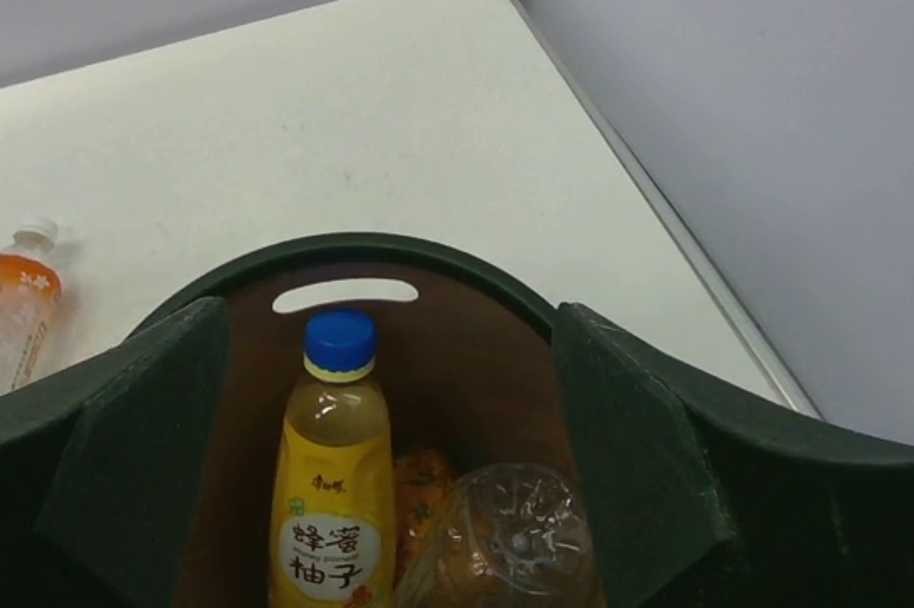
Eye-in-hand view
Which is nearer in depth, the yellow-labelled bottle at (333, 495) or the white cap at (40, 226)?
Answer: yellow-labelled bottle
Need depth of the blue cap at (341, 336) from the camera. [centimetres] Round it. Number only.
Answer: 28
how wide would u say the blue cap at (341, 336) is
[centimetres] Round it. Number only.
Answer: 3
